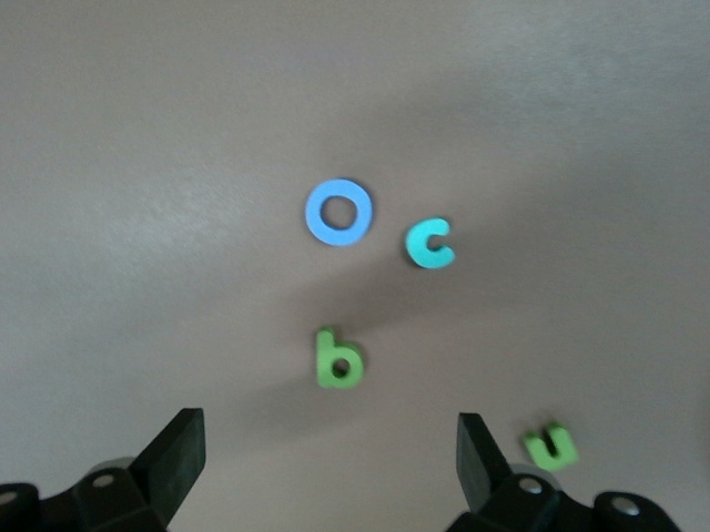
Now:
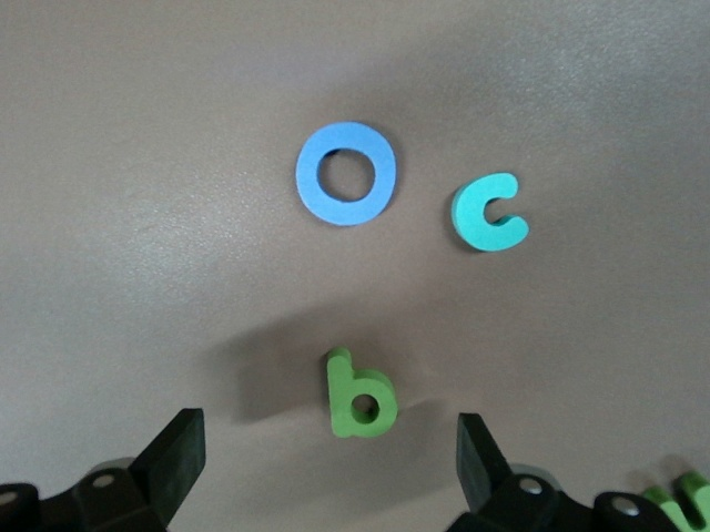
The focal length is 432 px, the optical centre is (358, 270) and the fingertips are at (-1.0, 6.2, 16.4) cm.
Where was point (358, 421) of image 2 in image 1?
[335, 376]
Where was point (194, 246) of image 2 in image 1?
[227, 249]
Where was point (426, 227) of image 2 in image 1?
[388, 249]
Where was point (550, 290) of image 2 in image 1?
[468, 296]
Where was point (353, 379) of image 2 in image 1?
[334, 347]
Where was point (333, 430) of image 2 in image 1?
[318, 382]
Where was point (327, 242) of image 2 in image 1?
[323, 254]
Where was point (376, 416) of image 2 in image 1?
[348, 373]
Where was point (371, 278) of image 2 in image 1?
[350, 280]
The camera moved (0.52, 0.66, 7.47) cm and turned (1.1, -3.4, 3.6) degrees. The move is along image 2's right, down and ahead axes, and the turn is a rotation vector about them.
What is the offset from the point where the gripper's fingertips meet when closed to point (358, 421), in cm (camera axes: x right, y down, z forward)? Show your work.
Same point in image 1: (335, 376)
Lens distortion: small
Corrected for the turn = (335, 376) rotated by (-1.1, 3.4, -3.6) degrees = (368, 385)
Parallax in y = 385 - 421 = -36 px
Pixels from centre = 385 - 270 = 115 px
Depth = (focal length * move down - pixels from centre * move ahead) / parallax = (432 * 0.66 - 115 * 7.47) / (-36) = (285.12 - 859.05) / (-36) = -573.93 / (-36) = 15.9 cm
Right of the camera = (x - centre x) * depth / focal length = (358 - 358) * 15.9 / 432 = 0.0 cm
Down from the camera = (y - centre y) * depth / focal length = (421 - 270) * 15.9 / 432 = 5.6 cm
Offset = (right, down, depth) - fingertips = (0.0, 5.6, 15.9) - (-1.0, 6.2, 16.4) = (1.0, -0.6, -0.5) cm
Would the fingertips close on that exact spot? yes
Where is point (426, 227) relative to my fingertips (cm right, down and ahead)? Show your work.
Same point in image 1: (388, 249)
Lens distortion: small
Corrected for the turn = (388, 249) rotated by (-1.1, 3.4, -3.6) degrees = (413, 255)
Parallax in y = 255 - 227 = 28 px
Pixels from centre = 255 - 270 = -15 px
Depth = (focal length * move down - pixels from centre * move ahead) / parallax = (432 * 0.66 - (-15) * 7.47) / 28 = (285.12 - (-112.05)) / 28 = 397.17 / 28 = 14.2 cm
Right of the camera = (x - centre x) * depth / focal length = (426 - 358) * 14.2 / 432 = 2.2 cm
Down from the camera = (y - centre y) * depth / focal length = (227 - 270) * 14.2 / 432 = -1.4 cm
Offset = (right, down, depth) - fingertips = (2.2, -1.4, 14.2) - (-1.0, 6.2, 16.4) = (3.2, -7.6, -2.2) cm
Would the fingertips close on that exact spot? no
